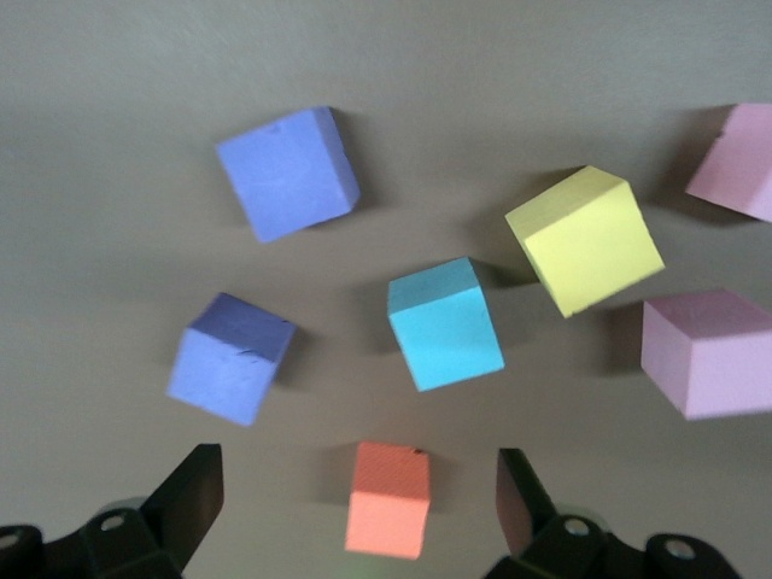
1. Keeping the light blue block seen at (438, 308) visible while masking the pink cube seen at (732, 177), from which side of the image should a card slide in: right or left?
right
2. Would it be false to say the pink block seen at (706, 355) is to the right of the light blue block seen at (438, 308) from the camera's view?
no
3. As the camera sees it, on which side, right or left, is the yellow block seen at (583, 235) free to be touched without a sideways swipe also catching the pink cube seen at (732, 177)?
left
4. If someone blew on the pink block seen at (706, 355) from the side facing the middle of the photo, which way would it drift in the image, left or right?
right
